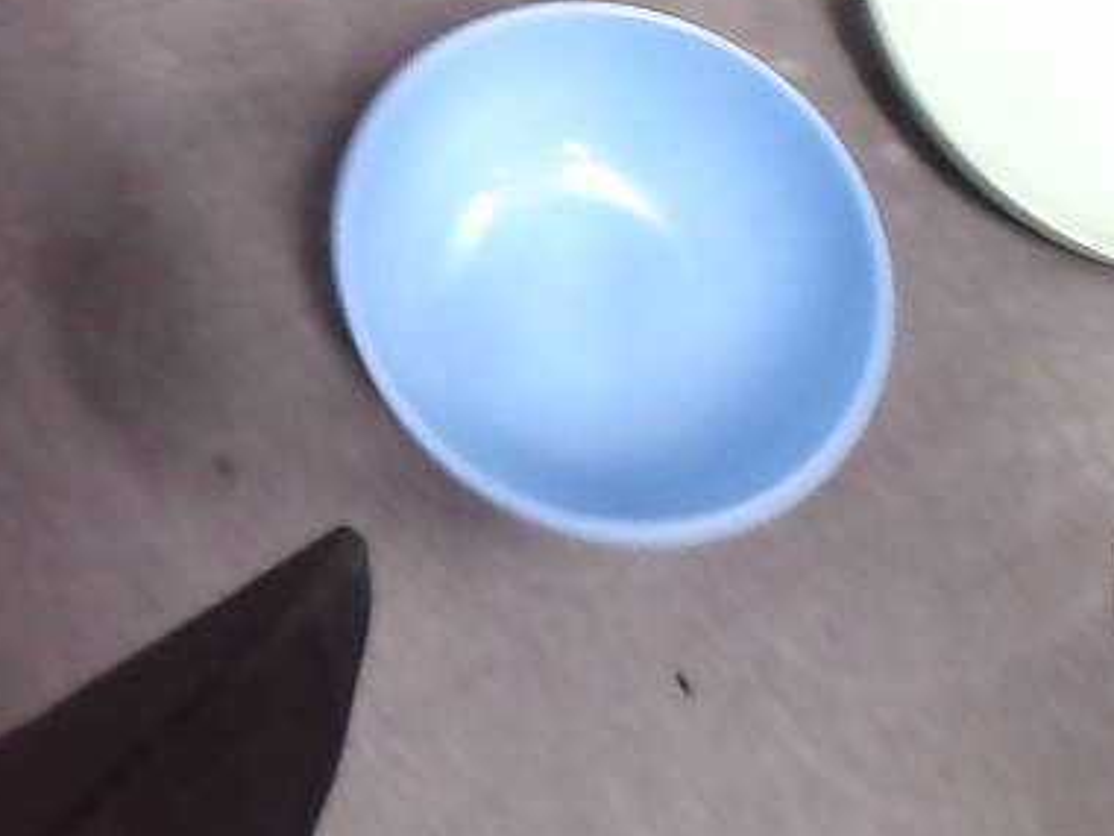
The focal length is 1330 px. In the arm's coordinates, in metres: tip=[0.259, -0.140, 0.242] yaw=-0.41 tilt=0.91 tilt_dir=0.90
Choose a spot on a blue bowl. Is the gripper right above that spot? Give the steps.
Blue bowl: pixel (614, 259)
Going straight down, the gripper lands at: (455, 816)
Gap right in the picture ≈ 0.026 m
Gap up in the picture ≈ 0.140 m
Picture right, in the arm's axes = (cos(yaw), sin(yaw)) = (cos(-0.41), sin(-0.41)) = (0.917, -0.399)
Picture up, in the arm's axes = (-sin(yaw), cos(yaw)) = (0.399, 0.917)
Move = gap right × picture right + gap up × picture up = 0.026 × (0.917, -0.399) + 0.140 × (0.399, 0.917) = (0.080, 0.118) m
New position = tip + move = (0.259, -0.140) + (0.080, 0.118) = (0.339, -0.022) m
Distance to move = √(0.080² + 0.118²) = 0.143 m
Lined up (within 0.02 m)? 0.143 ≥ 0.02, so no
